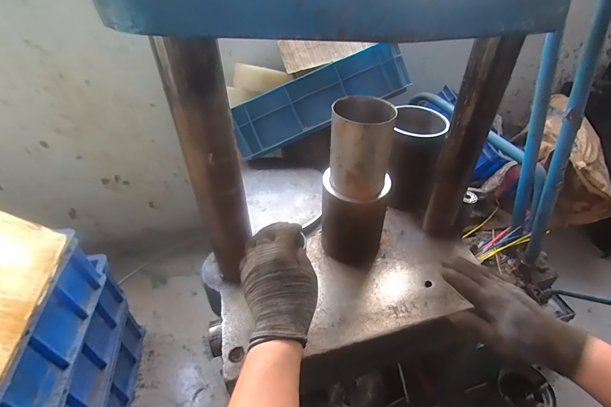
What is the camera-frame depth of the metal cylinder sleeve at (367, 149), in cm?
50.0
